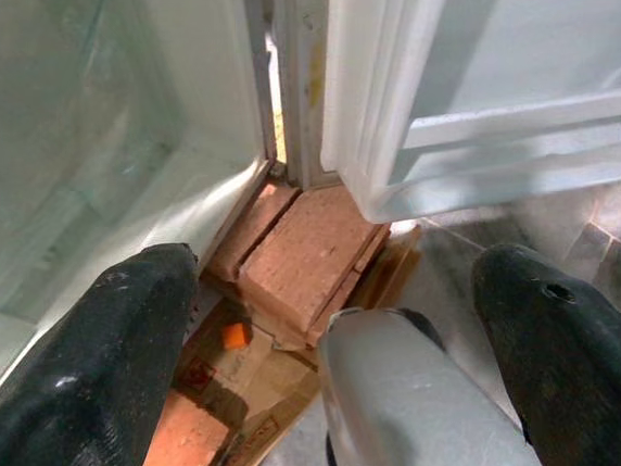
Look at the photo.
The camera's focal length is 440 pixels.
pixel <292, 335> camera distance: 572 mm.
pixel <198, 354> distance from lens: 622 mm.
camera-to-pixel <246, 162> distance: 465 mm.
